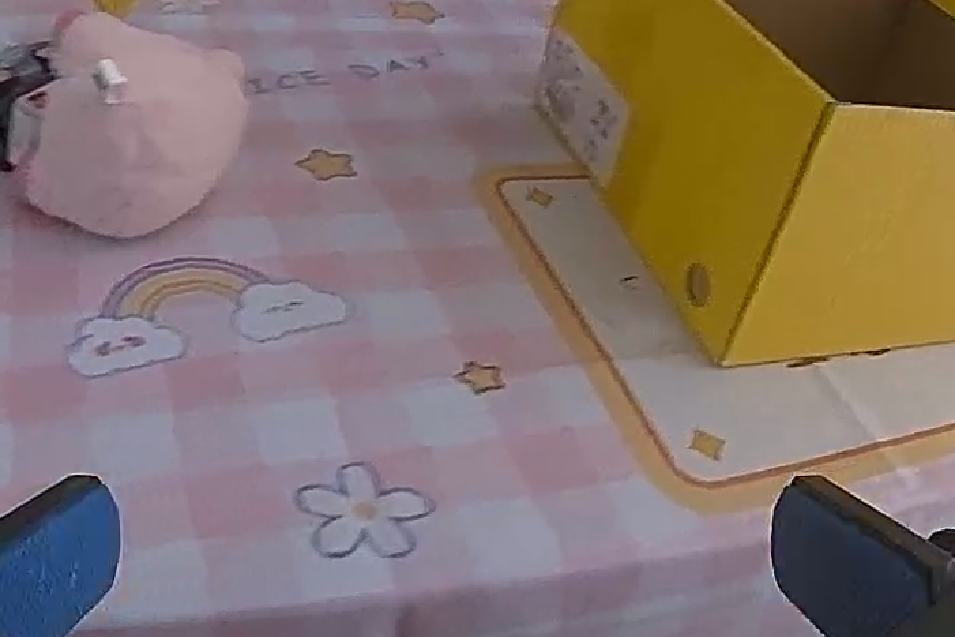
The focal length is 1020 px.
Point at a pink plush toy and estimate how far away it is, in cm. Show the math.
Position in the image: (126, 145)
Edge pixels: (94, 232), (157, 33)
Size in pixels = sqrt((157 - 94)^2 + (232 - 33)^2) = 209 px
Actual size ≈ 7.8 cm
Depth = focal length * actual size / size in pixels = 1020 * 7.8 / 209 = 38.1 cm
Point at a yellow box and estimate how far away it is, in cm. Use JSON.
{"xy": [830, 145], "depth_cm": 33.1}
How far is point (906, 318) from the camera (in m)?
0.406
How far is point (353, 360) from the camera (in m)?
0.356
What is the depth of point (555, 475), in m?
0.329
